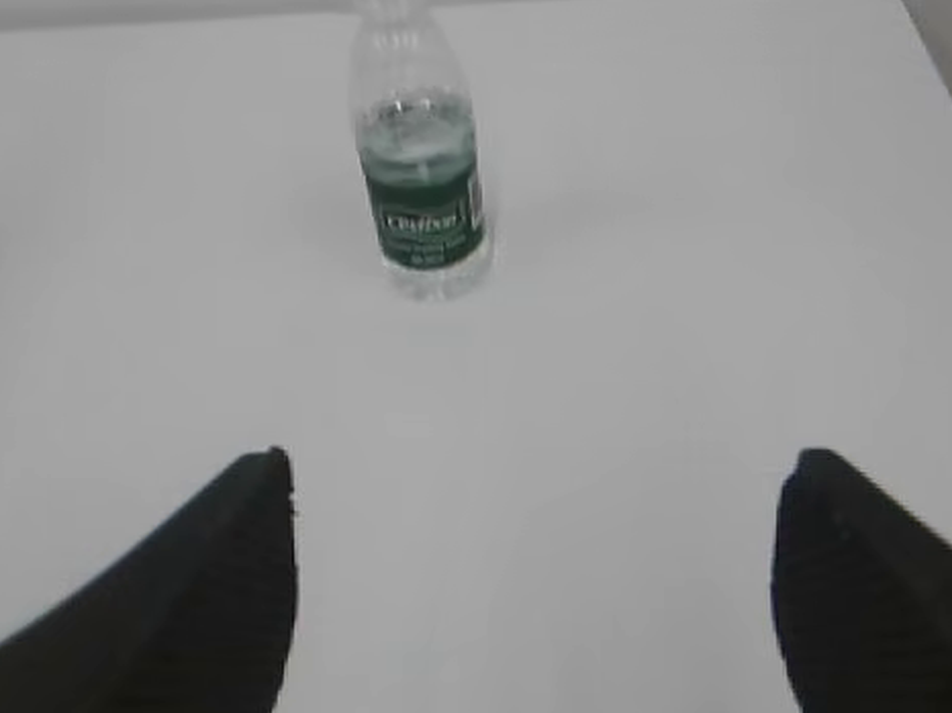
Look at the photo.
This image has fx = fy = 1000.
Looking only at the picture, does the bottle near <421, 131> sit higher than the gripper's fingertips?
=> Yes.
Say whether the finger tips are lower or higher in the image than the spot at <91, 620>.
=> In the image, the finger tips appear higher than the spot at <91, 620>.
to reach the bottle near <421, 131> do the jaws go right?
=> No
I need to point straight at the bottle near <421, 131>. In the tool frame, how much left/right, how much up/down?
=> The in-plane displacement from the gripper axis to the bottle near <421, 131> amounts to 42 mm to the left and 54 mm down.
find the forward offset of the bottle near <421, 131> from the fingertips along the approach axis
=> Depth-wise, along the approach, the bottle near <421, 131> lies in front of the fingers by 342 mm.
